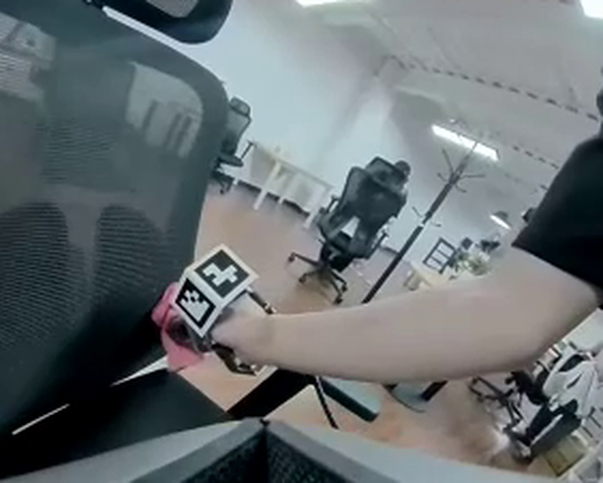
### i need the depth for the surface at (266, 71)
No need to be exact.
Its depth is about 148 in.

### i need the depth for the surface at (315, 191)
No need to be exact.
Its depth is about 182 in.

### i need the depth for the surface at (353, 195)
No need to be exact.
Its depth is about 101 in.

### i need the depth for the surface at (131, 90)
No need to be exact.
Its depth is about 13 in.

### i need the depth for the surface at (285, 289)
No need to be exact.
Its depth is about 97 in.

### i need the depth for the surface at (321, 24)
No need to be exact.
Its depth is about 149 in.

